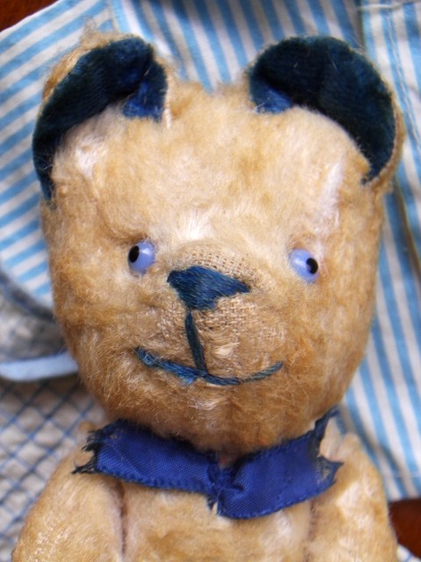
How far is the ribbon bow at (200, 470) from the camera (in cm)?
36.3
